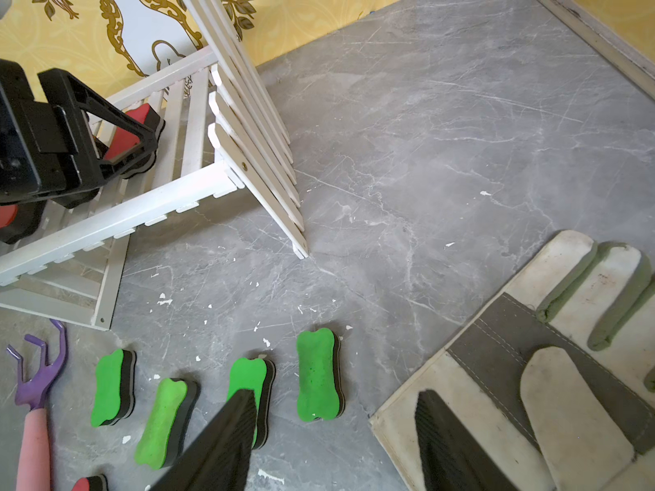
**Question:** From the hand camera, give the end green eraser seen at (159,445)'s vertical offset from the gripper centerline.
A) 0.18 meters down B) 0.18 meters up
**Answer:** A) 0.18 meters down

**Question:** Does the end green eraser seen at (159,445) sit on the left-hand side of the gripper in this picture?
A) No B) Yes
**Answer:** B) Yes

**Question:** Determine the axial distance between the fingertips and the end green eraser seen at (159,445).
A) 0.06 meters B) 0.04 meters C) 0.09 meters
**Answer:** C) 0.09 meters

